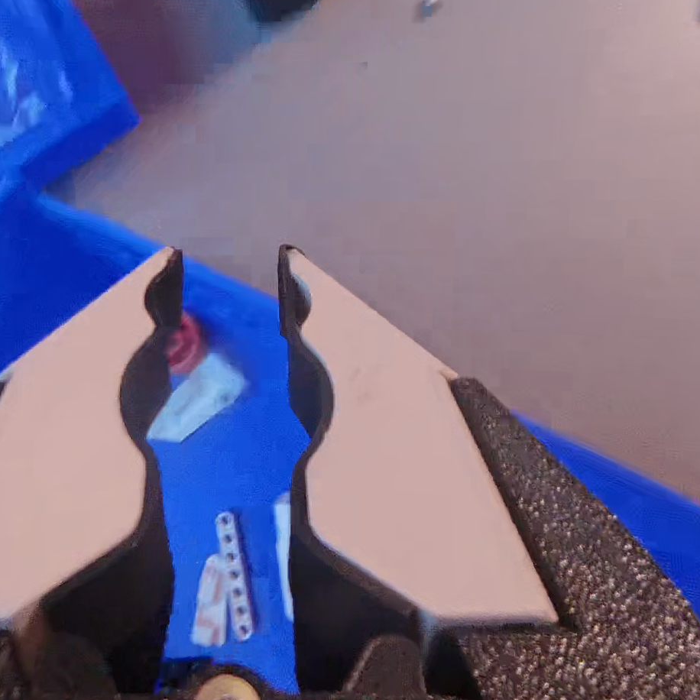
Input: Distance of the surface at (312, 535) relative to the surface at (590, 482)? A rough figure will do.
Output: roughly 16cm
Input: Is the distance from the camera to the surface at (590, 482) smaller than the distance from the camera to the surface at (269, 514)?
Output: yes
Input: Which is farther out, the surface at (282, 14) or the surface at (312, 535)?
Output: the surface at (282, 14)
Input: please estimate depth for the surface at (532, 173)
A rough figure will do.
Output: roughly 31cm
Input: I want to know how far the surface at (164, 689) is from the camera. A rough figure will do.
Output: roughly 28cm
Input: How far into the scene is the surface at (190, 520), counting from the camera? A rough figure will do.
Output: roughly 29cm
